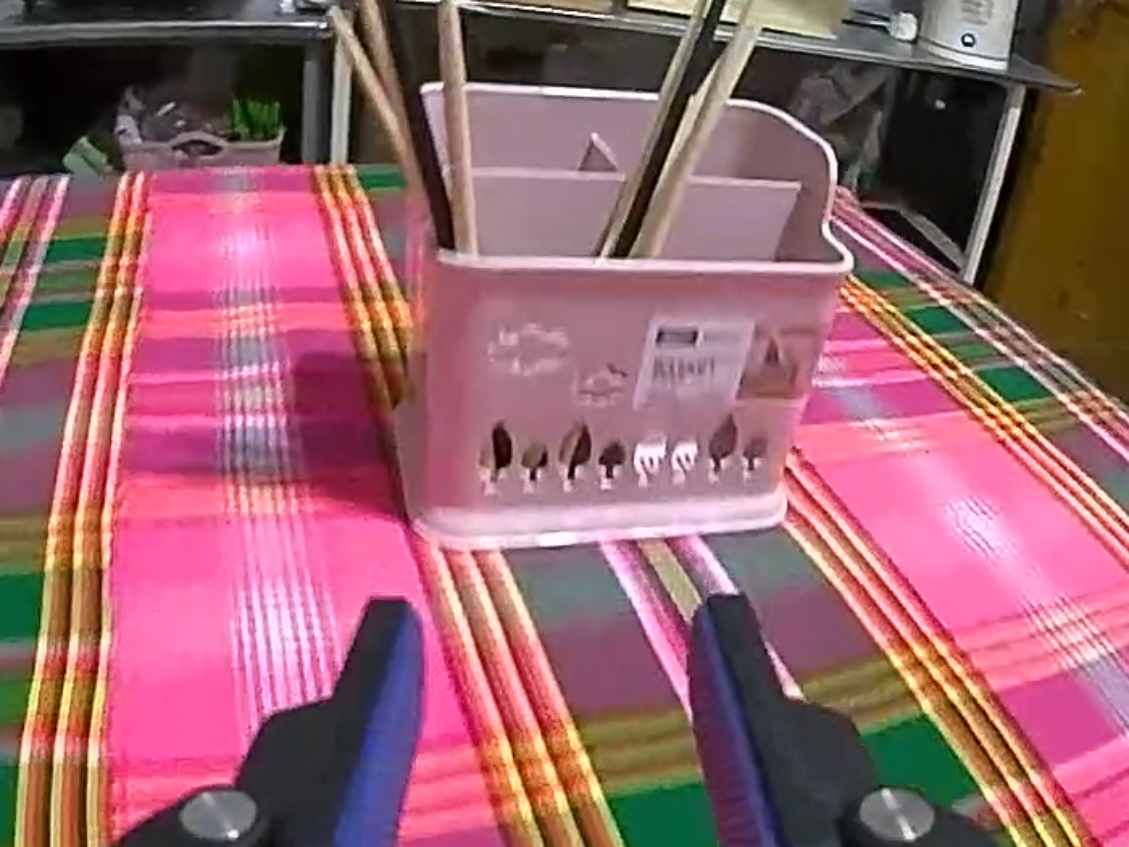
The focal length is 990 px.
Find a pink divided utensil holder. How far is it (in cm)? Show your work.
Position in the image: (578, 400)
Edges: (415, 313), (826, 333)
Size in pixels = √((826 - 415)² + (333 - 313)²) = 411 px
Real size ≈ 14.0 cm
Distance = focal length · real size / size in pixels = 990 · 14.0 / 411 = 33.7 cm
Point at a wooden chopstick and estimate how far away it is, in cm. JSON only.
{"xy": [747, 29], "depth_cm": 31.7}
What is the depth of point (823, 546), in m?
0.37
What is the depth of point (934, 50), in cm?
134.0
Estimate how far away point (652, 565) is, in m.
0.35
